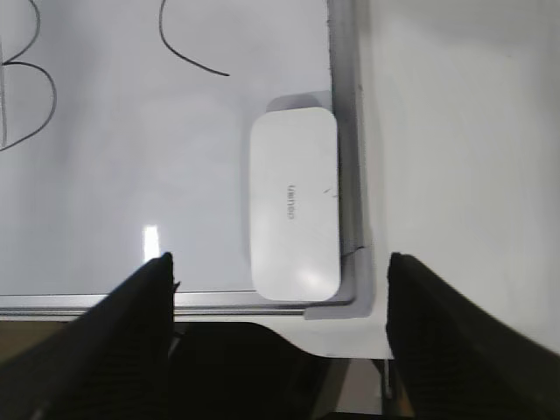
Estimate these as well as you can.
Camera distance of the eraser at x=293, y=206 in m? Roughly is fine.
0.30
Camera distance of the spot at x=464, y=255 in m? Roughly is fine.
0.30
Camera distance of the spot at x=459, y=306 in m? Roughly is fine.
0.09
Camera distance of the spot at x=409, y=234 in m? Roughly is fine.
0.31
